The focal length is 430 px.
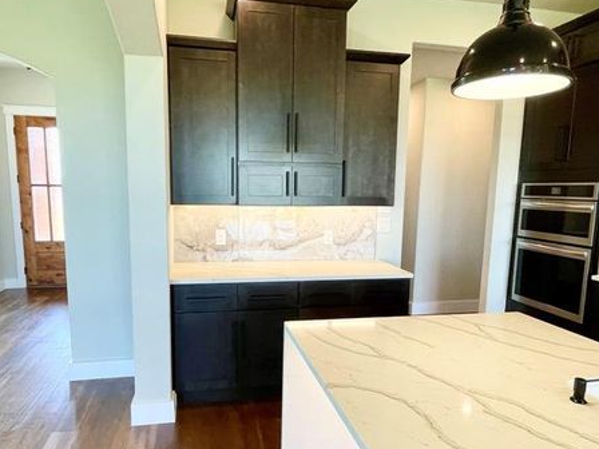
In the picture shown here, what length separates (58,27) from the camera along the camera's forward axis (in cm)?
302

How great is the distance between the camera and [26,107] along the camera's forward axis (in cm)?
578

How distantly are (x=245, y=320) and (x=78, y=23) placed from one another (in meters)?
2.37

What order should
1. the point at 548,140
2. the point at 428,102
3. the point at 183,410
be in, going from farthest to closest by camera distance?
the point at 428,102, the point at 548,140, the point at 183,410

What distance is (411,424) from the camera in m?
0.99

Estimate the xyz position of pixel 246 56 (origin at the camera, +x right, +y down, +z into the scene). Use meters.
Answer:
(-0.35, -1.08, 2.88)

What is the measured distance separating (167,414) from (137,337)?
55 cm

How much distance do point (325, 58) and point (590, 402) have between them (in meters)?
2.53

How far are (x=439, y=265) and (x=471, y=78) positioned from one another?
4.00 metres

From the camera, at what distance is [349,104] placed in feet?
10.4

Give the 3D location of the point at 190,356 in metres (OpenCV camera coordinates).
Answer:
(-0.73, 0.89, 2.77)

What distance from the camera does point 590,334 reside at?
289 centimetres

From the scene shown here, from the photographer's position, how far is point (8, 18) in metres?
2.93

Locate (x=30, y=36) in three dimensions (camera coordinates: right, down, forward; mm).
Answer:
(-1839, -1261, 2970)

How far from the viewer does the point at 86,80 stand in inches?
122

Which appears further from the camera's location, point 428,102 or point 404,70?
point 428,102

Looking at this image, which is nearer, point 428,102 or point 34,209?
point 428,102

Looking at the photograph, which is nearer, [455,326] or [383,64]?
[455,326]

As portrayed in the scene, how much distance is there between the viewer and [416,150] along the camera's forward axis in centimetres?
510

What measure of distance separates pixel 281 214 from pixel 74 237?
1.57 metres

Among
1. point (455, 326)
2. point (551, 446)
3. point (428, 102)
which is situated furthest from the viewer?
point (428, 102)

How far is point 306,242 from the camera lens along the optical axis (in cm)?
345

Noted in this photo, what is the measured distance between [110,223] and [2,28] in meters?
1.45
